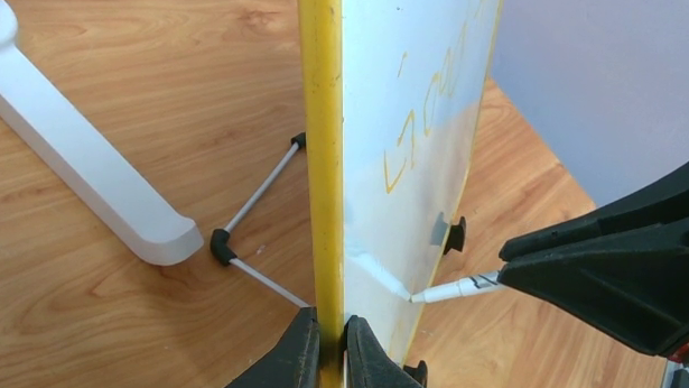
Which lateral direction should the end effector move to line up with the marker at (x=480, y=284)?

right

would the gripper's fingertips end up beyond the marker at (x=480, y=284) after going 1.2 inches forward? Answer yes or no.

no

